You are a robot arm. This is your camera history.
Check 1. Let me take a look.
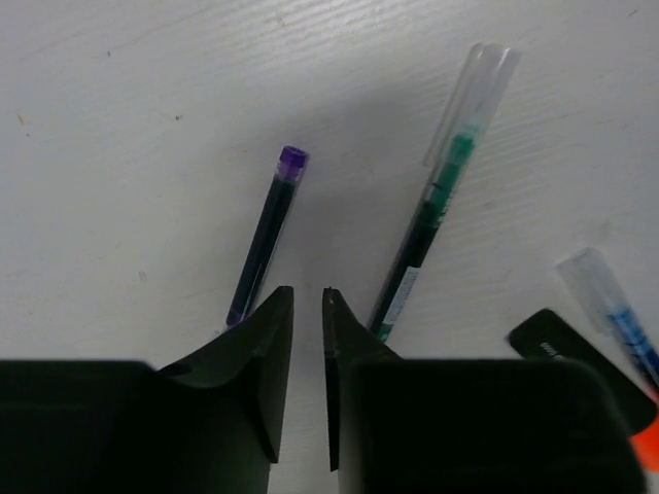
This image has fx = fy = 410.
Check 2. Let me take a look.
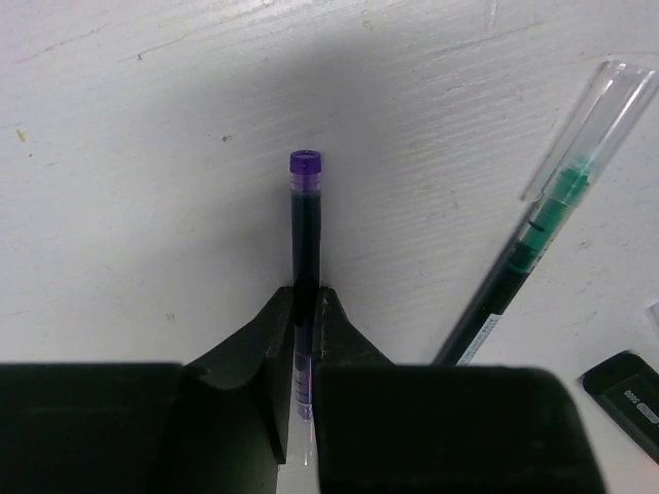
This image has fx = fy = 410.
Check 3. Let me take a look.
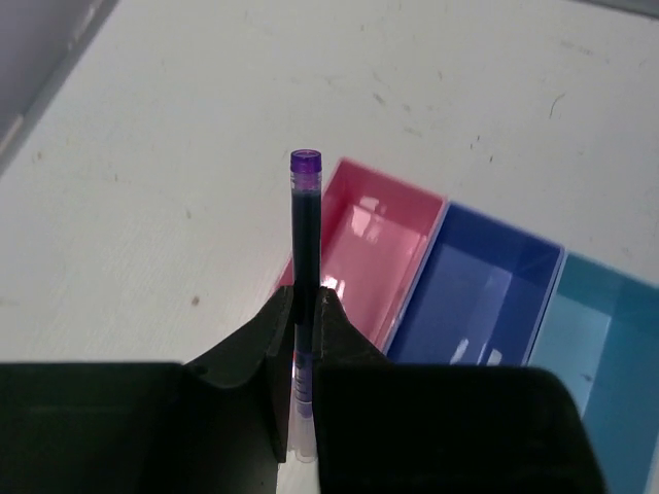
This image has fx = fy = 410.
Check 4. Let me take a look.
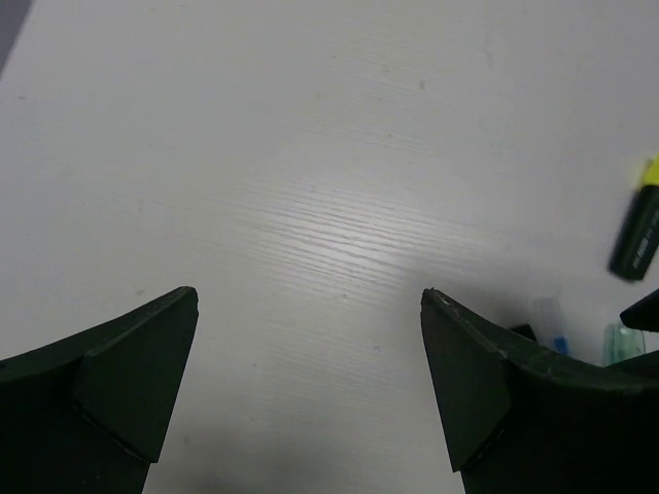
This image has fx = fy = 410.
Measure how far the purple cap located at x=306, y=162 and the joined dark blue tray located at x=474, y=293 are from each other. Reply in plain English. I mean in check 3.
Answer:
Just about 224 mm.
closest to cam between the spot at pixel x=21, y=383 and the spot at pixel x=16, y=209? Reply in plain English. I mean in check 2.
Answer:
I'd say the spot at pixel x=21, y=383.
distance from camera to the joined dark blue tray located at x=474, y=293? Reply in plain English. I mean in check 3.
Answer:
Maybe 302 mm.
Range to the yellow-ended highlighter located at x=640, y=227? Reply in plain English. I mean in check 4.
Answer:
It's roughly 295 mm from the lens.
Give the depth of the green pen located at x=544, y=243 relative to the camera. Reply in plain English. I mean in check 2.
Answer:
Around 133 mm.
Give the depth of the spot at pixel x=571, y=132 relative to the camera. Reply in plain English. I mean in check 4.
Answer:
Looks like 322 mm.
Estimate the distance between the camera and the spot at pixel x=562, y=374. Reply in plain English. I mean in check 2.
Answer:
Estimated at 168 mm.
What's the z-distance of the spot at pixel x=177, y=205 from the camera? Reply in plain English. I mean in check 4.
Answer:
I'd estimate 297 mm.
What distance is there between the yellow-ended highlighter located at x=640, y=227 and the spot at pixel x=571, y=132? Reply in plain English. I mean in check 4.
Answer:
Just about 90 mm.
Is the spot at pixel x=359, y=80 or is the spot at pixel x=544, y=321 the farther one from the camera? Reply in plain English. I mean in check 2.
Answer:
Farther: the spot at pixel x=544, y=321
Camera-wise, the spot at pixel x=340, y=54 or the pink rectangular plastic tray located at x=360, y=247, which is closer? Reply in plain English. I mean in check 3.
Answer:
It looks like the pink rectangular plastic tray located at x=360, y=247 is nearer.
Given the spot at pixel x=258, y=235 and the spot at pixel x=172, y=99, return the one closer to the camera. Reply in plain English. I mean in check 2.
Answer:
It looks like the spot at pixel x=172, y=99 is nearer.
